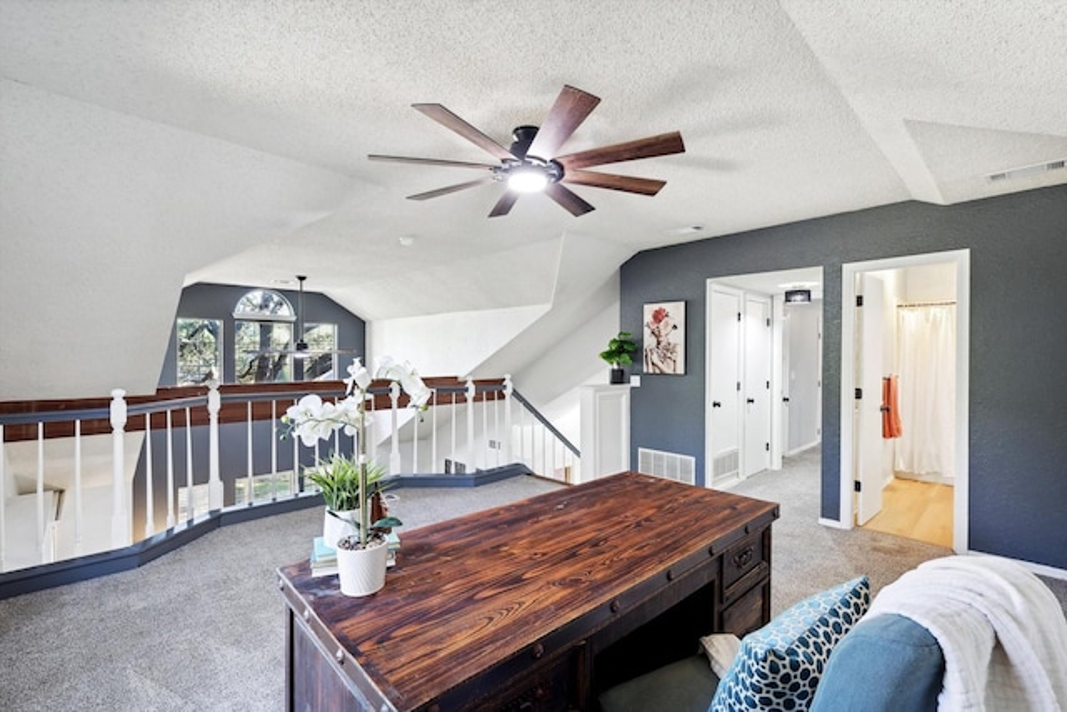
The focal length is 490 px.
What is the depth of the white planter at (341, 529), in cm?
136.4
